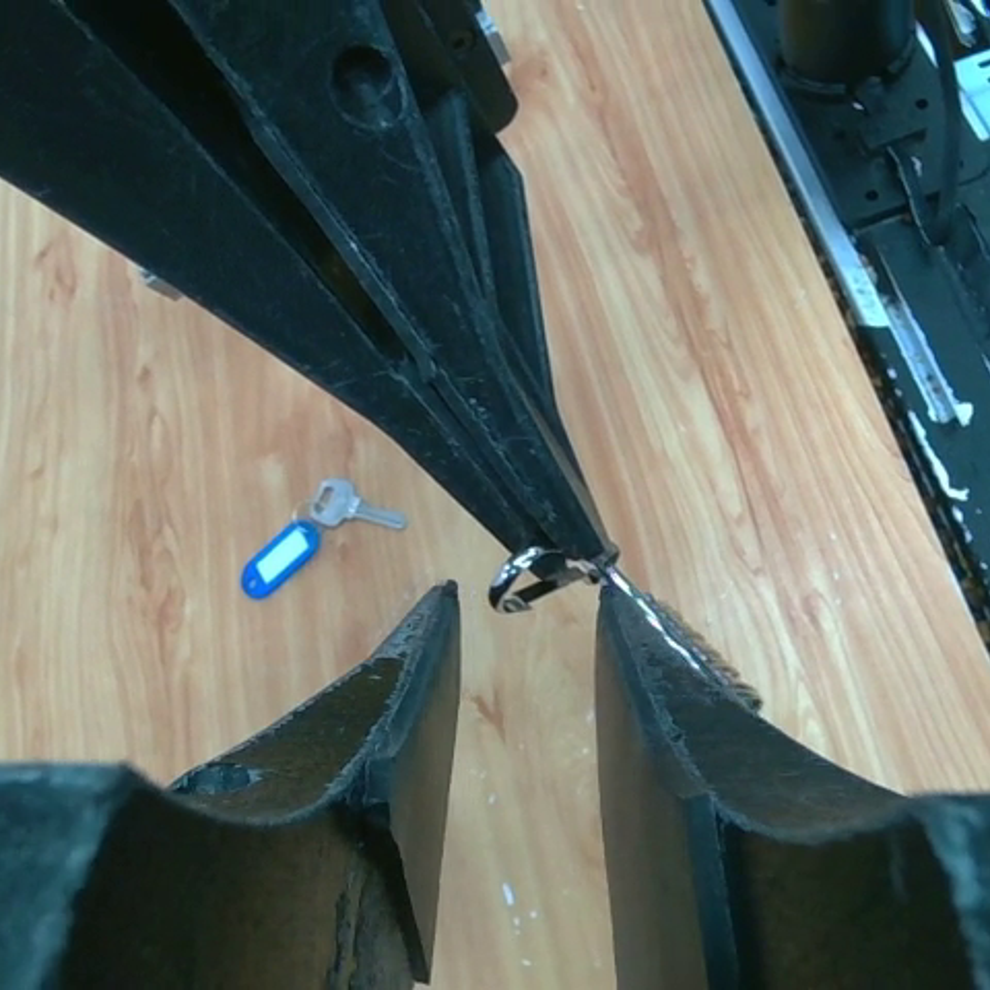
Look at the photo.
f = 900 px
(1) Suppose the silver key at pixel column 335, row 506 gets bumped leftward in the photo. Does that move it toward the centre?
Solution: No
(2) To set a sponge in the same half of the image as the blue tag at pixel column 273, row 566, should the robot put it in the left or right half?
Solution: Left
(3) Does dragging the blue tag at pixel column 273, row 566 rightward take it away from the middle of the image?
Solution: No
